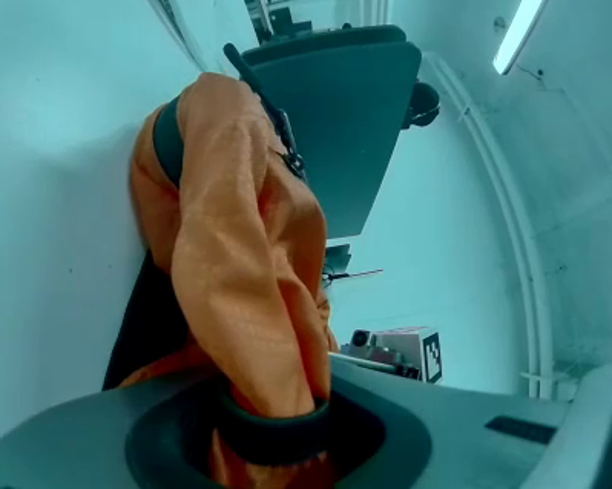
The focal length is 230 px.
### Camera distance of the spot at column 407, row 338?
219 millimetres

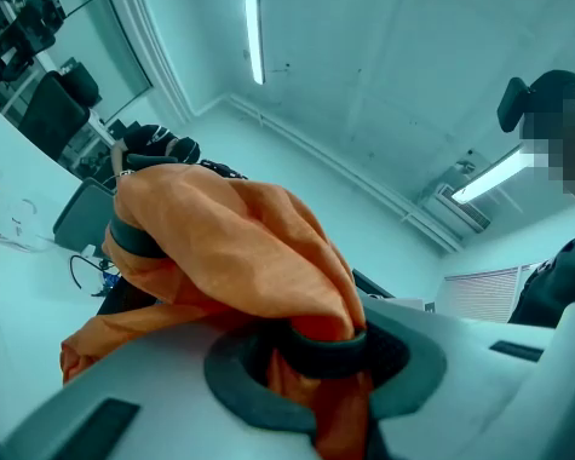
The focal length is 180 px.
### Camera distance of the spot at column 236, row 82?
2802 millimetres

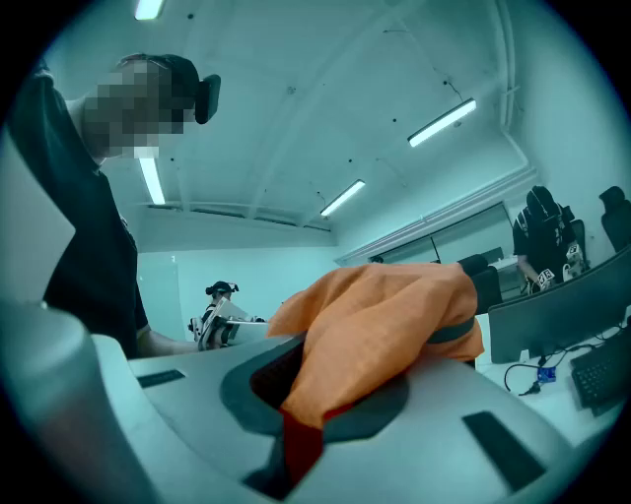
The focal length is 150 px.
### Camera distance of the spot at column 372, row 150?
2276 millimetres

